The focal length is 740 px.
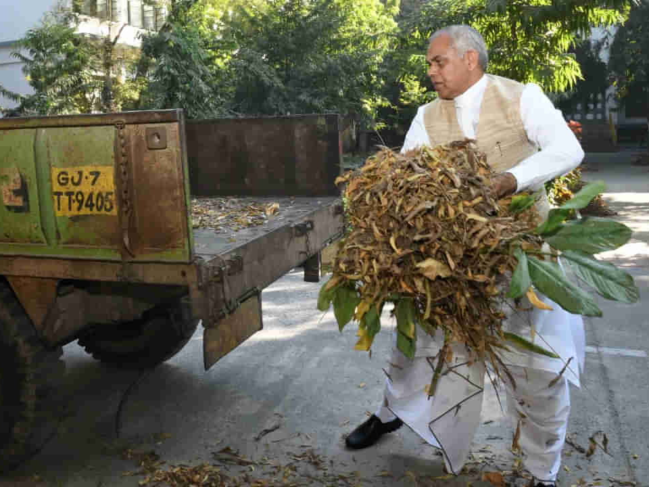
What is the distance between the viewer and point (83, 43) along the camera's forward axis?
54.7 ft

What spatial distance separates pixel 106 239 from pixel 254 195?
2.25 metres

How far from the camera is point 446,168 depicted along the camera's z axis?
276 cm

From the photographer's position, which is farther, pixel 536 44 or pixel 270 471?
pixel 536 44

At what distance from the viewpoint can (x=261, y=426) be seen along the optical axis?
426 centimetres

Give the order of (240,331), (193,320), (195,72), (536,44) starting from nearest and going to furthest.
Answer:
(240,331) → (193,320) → (536,44) → (195,72)

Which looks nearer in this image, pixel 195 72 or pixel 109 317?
pixel 109 317

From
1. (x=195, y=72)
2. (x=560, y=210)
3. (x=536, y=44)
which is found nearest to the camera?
(x=560, y=210)

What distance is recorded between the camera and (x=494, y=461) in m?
3.69

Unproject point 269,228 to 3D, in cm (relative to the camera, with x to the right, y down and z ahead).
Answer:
(-30, -8, 399)

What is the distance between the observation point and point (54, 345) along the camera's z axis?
3617mm

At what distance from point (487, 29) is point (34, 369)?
7.73 meters

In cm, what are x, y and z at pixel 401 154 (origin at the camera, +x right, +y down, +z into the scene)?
(31, -36, 300)

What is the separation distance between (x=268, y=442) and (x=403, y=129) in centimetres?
2023

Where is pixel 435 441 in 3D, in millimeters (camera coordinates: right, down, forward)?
(536, 954, 3570)

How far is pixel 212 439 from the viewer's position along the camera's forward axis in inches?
161

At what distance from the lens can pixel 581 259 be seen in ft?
9.38

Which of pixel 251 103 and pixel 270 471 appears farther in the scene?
pixel 251 103

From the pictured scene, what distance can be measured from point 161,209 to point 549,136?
166cm

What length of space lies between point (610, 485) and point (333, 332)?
2991mm

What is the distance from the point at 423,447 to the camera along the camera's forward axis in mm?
3898

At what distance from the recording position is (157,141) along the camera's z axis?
3120 millimetres

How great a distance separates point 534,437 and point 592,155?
3513cm
